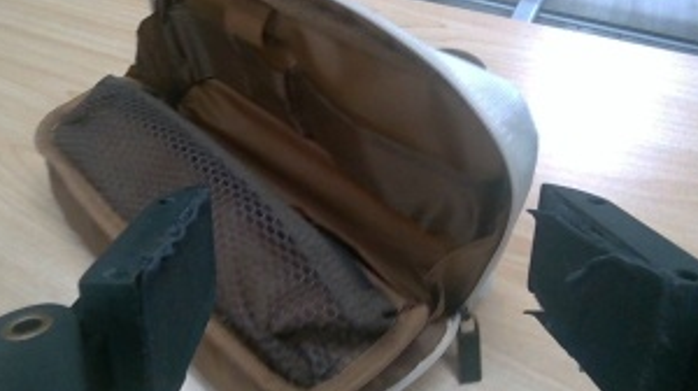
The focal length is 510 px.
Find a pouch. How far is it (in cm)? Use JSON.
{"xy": [303, 189], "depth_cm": 26.4}
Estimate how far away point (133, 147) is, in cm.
23.3
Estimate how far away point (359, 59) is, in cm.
20.1
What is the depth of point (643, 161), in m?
0.288
